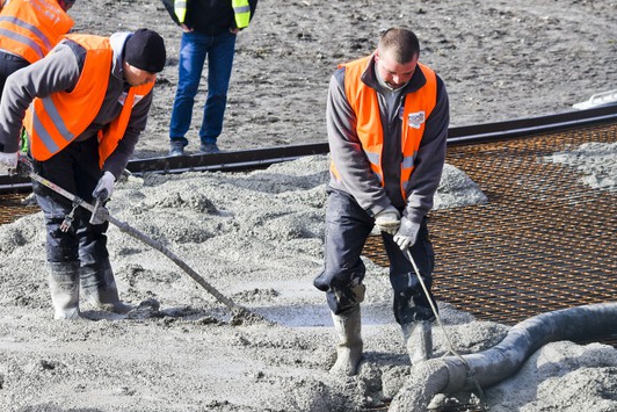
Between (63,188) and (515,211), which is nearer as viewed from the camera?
(63,188)

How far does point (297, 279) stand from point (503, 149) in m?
4.72

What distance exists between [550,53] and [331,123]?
44.6ft

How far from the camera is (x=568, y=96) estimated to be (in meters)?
19.4

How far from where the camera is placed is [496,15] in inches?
983

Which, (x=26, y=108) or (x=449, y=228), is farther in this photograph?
(x=449, y=228)

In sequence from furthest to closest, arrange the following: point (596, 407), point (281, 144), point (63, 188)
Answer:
point (281, 144) > point (63, 188) > point (596, 407)

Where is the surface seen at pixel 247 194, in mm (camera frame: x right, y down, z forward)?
(-344, -66, 13435)

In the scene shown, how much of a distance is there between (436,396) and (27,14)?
404 centimetres

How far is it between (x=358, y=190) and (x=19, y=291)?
252 cm

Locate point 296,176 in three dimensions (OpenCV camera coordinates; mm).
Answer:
(-73, -174, 14237)

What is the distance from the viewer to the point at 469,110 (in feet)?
60.8

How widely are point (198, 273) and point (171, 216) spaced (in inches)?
53.9

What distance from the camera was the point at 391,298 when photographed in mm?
10960

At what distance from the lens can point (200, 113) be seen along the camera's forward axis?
58.7 ft

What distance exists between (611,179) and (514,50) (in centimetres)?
800

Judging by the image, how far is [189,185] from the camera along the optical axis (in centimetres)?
1361

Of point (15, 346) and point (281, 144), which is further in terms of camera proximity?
point (281, 144)

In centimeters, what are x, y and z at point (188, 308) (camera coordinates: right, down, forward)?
(-54, 46, 1073)

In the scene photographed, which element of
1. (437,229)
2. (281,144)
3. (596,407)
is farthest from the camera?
(281,144)

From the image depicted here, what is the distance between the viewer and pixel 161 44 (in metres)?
9.62

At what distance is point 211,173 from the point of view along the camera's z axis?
47.1 feet

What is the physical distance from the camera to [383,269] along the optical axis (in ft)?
38.7
